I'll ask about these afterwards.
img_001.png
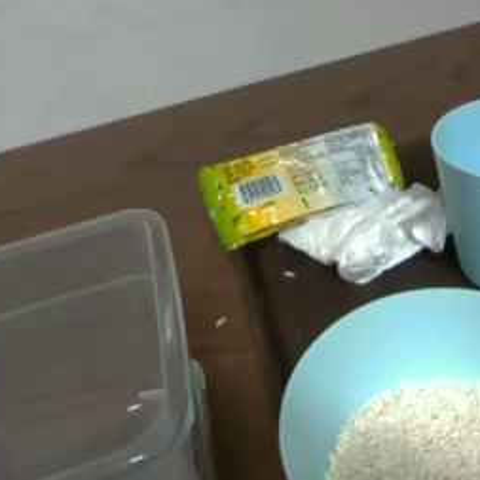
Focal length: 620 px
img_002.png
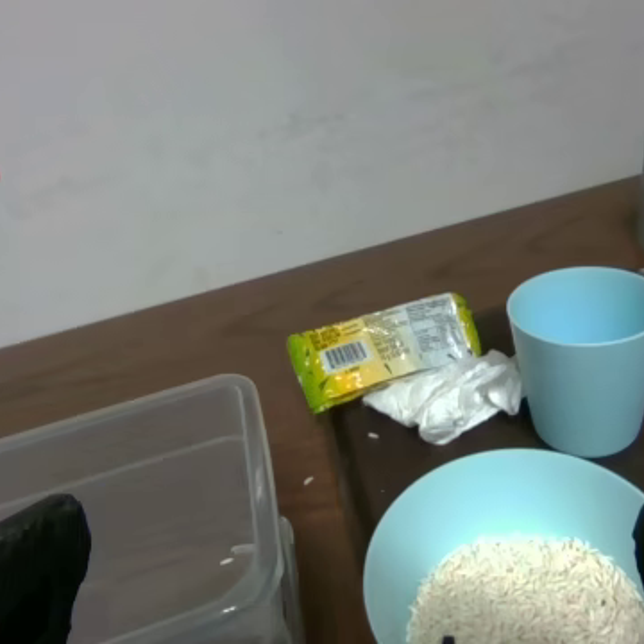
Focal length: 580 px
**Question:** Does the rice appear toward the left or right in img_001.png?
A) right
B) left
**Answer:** A)

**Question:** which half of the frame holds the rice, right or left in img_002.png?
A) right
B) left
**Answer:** A)

